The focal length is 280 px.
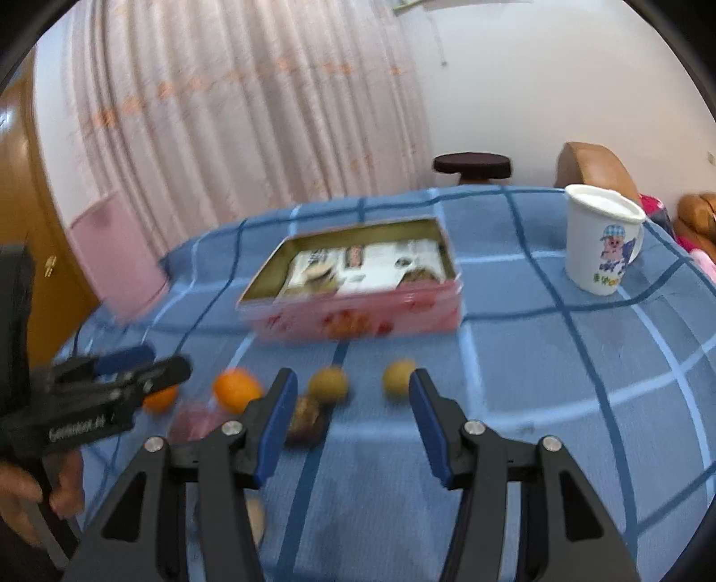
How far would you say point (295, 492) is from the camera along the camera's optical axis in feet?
0.46

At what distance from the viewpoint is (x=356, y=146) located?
1.56 meters

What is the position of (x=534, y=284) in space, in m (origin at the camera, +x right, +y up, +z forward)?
(0.193, 0.023, 0.239)

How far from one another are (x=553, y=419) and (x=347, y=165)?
5.584 ft

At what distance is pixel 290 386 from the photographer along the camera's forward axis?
0.334ft

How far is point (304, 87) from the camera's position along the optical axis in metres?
1.13

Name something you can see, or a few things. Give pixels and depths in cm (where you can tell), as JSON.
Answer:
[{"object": "small fruits", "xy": [329, 383], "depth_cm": 18.2}, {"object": "white mug", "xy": [602, 242]}, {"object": "walnut", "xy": [307, 421], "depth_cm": 16.3}]

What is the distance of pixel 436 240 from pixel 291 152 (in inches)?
49.35

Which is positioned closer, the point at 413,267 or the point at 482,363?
the point at 482,363

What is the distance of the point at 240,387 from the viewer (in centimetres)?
18.4

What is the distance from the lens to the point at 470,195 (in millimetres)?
324

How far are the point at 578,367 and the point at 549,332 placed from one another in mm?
43

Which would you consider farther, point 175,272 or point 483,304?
point 175,272

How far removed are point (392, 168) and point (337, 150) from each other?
0.63 meters

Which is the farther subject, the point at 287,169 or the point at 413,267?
the point at 287,169

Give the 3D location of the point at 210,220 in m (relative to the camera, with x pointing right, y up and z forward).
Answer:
(-0.598, 0.371, 1.031)

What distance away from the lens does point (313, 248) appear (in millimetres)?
361

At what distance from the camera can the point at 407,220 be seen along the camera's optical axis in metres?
0.32
